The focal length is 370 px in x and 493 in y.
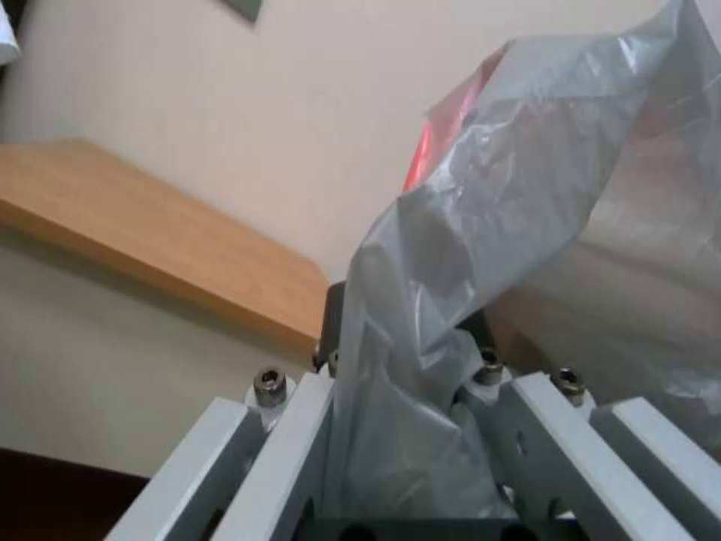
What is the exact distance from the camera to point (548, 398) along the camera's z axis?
83 millimetres

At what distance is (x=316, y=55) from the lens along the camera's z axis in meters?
0.617

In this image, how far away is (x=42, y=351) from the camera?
0.285m

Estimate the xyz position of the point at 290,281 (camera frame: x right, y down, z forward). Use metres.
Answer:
(-0.091, 0.010, 0.468)

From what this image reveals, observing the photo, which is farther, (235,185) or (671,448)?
(235,185)

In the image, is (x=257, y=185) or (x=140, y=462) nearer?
(x=140, y=462)

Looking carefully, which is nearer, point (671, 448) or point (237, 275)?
point (671, 448)

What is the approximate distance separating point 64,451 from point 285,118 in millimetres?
455

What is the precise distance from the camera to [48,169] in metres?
0.348

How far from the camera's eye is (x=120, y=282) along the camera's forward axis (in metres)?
0.292

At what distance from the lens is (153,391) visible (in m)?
0.319

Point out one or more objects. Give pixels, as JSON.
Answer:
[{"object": "garbage bag", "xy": [481, 226]}]

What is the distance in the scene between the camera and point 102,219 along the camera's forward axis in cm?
31.5

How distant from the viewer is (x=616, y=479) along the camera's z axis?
6.4 centimetres

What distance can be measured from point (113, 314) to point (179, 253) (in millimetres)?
70

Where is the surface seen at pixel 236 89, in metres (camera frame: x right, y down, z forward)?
(-0.200, -0.216, 0.583)

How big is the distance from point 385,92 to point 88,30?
45.5 cm

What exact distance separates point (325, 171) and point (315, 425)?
1.965ft
